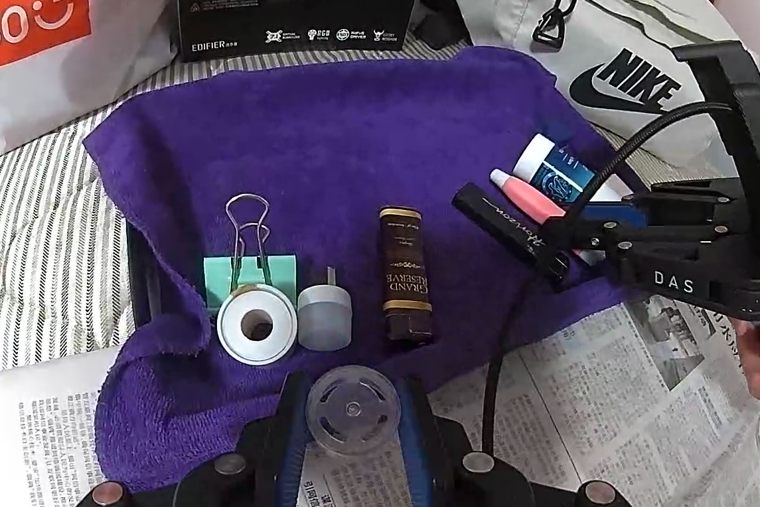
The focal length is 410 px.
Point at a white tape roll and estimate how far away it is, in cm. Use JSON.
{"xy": [256, 317], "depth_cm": 14.9}
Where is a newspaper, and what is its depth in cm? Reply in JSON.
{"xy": [636, 397], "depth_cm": 18.8}
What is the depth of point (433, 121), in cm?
28.0
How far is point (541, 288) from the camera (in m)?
0.213
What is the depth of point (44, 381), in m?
0.147
